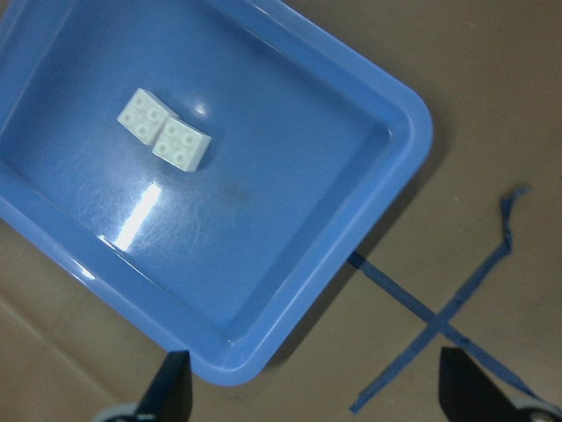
Measured from the camera, the spot at x=500, y=310 is 30.1 cm away.
The depth at the spot at x=90, y=123 is 34.9 cm.
In this image, the depth of the spot at x=11, y=96 is roughly 35.4 cm.
The depth of the spot at x=140, y=128 is 31.8 cm.
From the lens, the spot at x=284, y=45 is about 30.2 cm away.
Relative to the camera, the spot at x=388, y=306 sits at a depth of 31.6 cm.
The direct distance between the spot at x=500, y=310 and the spot at x=284, y=45 works out to 25.5 cm.
